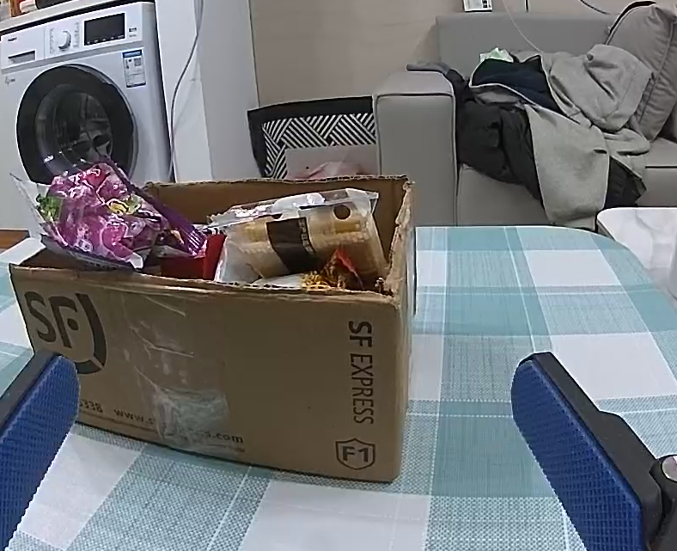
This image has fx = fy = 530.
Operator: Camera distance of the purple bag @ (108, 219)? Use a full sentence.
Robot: The camera sees the purple bag @ (108, 219) at a depth of 256 millimetres.
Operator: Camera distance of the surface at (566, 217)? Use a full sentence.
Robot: The camera sees the surface at (566, 217) at a depth of 1303 millimetres.
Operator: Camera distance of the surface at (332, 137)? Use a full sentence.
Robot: The camera sees the surface at (332, 137) at a depth of 2235 millimetres.
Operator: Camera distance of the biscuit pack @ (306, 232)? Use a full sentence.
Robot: The camera sees the biscuit pack @ (306, 232) at a depth of 245 millimetres.
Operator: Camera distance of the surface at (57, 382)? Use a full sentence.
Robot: The camera sees the surface at (57, 382) at a depth of 96 millimetres.
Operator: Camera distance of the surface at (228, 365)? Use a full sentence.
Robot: The camera sees the surface at (228, 365) at a depth of 247 millimetres.
